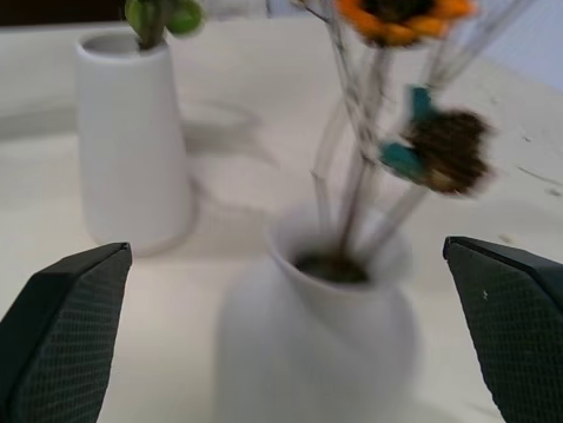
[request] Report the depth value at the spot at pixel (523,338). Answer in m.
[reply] 0.077 metres
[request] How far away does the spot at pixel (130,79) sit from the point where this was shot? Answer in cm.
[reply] 25.7 centimetres
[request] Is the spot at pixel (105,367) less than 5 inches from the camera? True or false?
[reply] true
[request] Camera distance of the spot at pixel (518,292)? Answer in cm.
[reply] 7.8 centimetres
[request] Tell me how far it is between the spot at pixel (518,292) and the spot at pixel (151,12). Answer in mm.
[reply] 244 millimetres
